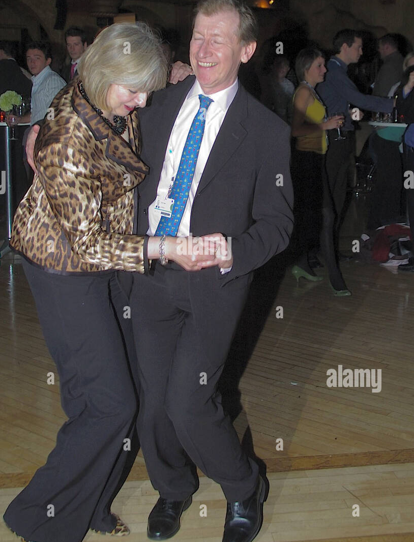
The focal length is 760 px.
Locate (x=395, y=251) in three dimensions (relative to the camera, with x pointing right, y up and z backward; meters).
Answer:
(1.64, 0.17, -6.58)

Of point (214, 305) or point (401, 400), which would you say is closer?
point (214, 305)

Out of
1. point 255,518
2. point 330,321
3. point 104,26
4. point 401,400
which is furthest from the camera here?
point 104,26

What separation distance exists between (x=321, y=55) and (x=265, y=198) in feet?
11.3

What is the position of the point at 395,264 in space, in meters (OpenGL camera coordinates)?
(1.61, 0.06, -6.49)

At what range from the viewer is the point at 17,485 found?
2865 mm

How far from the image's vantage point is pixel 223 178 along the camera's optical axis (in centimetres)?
229

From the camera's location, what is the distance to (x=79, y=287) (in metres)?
2.21

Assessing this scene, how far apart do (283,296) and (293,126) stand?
4.08 feet

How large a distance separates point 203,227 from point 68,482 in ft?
2.89

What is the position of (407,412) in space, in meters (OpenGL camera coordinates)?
(0.95, -0.67, -3.59)

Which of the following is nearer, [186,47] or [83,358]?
[83,358]

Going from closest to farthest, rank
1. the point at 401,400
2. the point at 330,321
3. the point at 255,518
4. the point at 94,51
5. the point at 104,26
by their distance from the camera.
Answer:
the point at 94,51, the point at 255,518, the point at 401,400, the point at 330,321, the point at 104,26

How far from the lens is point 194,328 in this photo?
233 centimetres

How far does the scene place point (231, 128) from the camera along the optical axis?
228cm

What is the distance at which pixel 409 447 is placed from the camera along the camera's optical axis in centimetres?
323

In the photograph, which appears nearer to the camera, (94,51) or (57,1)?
(94,51)

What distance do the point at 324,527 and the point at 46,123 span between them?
1.64 m

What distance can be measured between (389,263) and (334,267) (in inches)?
47.0

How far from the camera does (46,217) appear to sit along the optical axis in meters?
2.19

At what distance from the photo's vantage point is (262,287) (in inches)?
229

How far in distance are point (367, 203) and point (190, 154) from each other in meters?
7.87

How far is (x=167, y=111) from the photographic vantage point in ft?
7.83
